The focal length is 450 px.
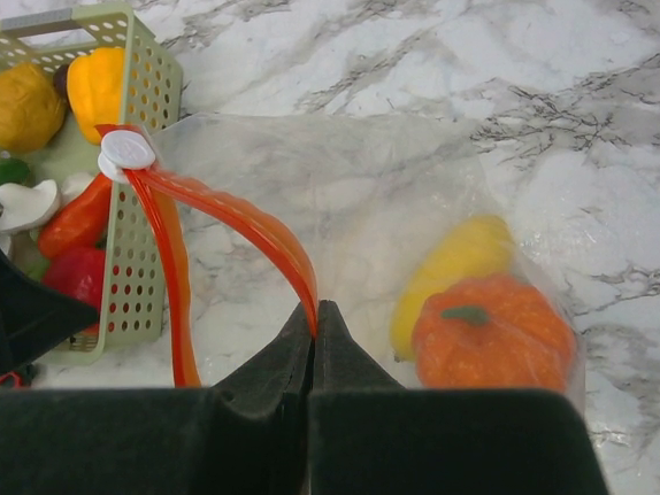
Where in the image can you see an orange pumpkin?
(490, 331)

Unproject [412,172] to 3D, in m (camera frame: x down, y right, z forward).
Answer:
(-0.061, 0.068, 0.371)

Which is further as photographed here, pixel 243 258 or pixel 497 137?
pixel 243 258

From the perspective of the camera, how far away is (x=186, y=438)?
32 millimetres

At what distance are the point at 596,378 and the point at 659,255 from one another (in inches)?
3.87

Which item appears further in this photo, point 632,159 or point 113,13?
point 113,13

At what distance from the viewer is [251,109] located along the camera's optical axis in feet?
1.385

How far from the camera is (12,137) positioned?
43.2 centimetres

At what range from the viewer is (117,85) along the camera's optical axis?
15.02 inches

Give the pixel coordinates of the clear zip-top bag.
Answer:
(346, 193)

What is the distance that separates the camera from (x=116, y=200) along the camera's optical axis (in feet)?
1.154

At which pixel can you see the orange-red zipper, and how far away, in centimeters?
(243,222), 13.9 centimeters

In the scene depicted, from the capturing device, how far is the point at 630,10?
339 millimetres

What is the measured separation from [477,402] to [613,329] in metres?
0.345

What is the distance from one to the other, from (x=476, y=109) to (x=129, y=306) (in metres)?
0.324

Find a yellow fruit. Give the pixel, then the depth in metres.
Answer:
[455,262], 0.308 metres

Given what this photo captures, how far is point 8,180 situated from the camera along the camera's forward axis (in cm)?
43.5

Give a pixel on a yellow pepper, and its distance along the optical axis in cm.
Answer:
(96, 80), 38.3 cm

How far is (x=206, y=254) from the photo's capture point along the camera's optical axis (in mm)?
416

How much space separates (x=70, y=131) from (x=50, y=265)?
6.28 inches

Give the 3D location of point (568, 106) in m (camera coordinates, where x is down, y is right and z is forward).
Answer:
(-0.109, 0.184, 0.343)

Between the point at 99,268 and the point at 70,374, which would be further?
the point at 70,374
